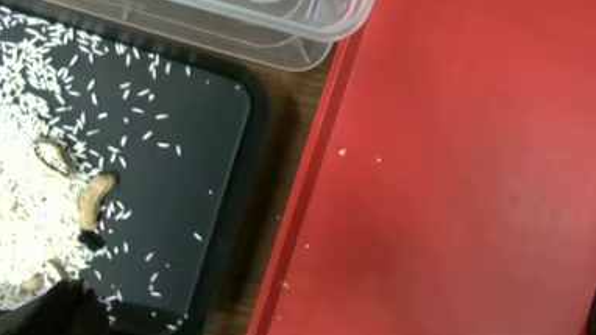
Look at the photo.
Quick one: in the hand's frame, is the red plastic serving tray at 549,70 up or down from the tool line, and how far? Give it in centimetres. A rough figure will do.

down: 4

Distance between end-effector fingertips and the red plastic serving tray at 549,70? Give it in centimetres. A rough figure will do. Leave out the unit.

29

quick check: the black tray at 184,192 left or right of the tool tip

left

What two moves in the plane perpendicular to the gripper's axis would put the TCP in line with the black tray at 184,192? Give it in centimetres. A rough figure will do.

left: 10 / down: 9

